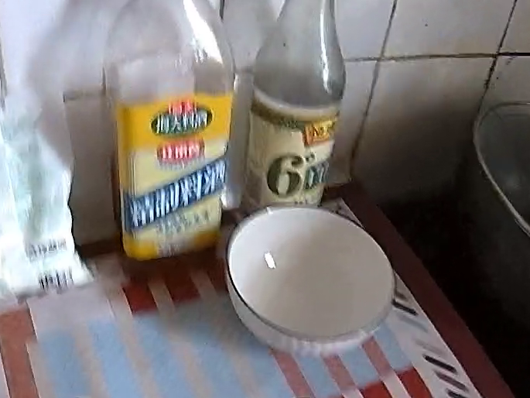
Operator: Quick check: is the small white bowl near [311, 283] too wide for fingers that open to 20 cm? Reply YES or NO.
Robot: NO
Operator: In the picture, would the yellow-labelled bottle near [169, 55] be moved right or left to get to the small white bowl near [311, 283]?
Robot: right
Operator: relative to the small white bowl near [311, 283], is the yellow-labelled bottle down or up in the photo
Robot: up
